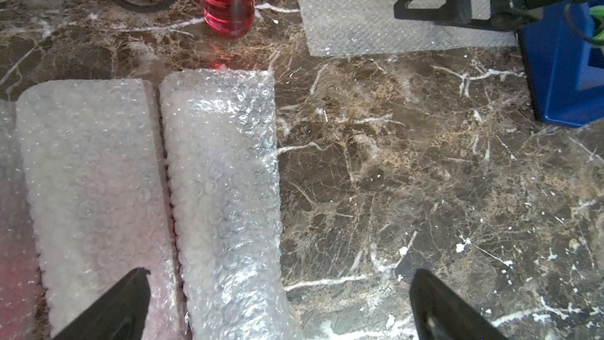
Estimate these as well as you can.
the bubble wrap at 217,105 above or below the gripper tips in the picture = above
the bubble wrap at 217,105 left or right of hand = left
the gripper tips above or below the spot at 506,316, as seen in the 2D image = above
